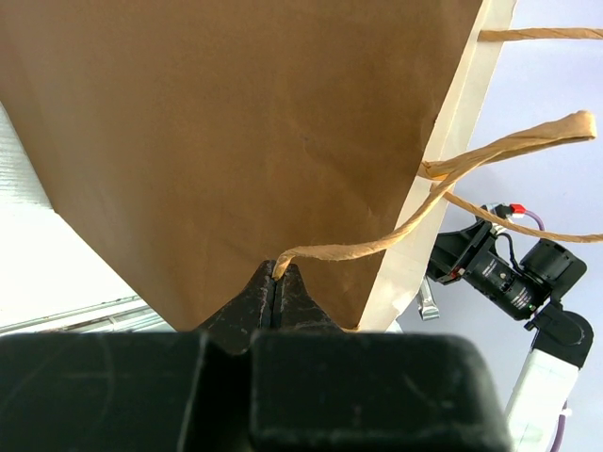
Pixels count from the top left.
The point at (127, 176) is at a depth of 21.6 centimeters.
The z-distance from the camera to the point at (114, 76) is 18.9 centimeters.
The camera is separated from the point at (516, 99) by 72.8 centimeters.
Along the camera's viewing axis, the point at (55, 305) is 34.4 centimeters out.
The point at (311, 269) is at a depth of 16.1 centimeters.
